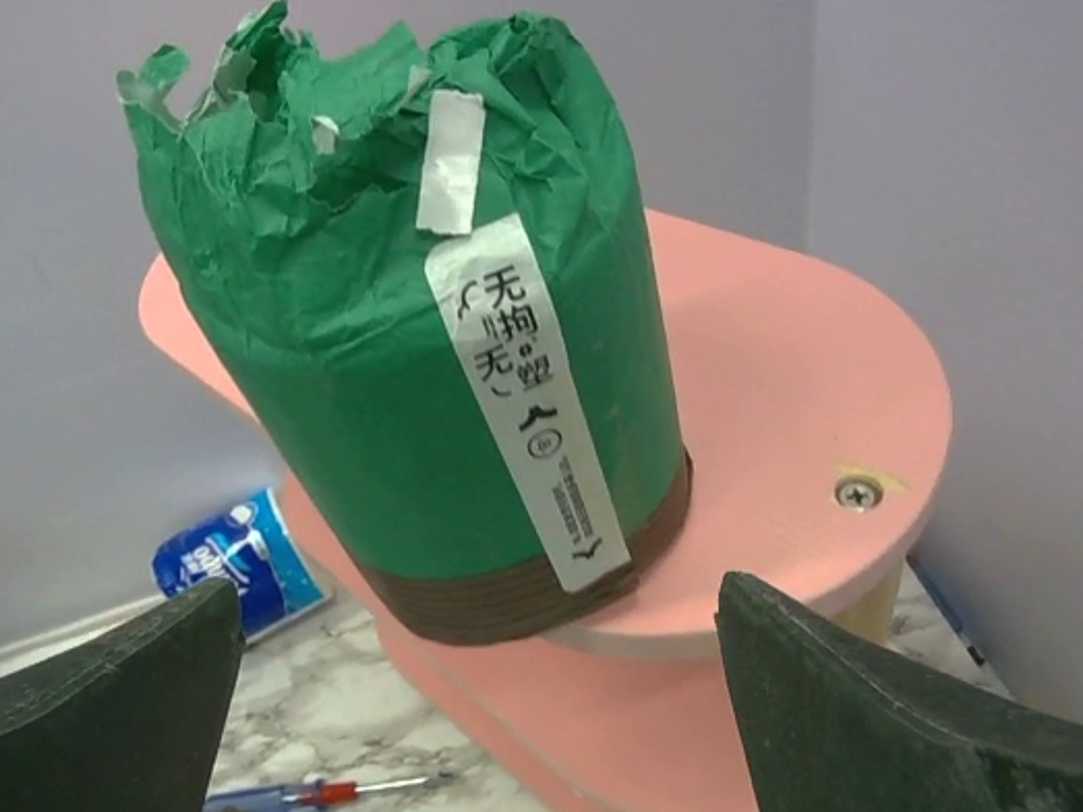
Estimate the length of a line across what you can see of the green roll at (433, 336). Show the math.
Actual size ≈ 11.5 cm
Edges: (352, 55), (500, 568)
Size in pixels = √((500 - 352)² + (568 - 55)²) = 534 px
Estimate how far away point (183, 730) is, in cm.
12.1
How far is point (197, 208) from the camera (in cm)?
14.7
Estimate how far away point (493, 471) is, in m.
0.178
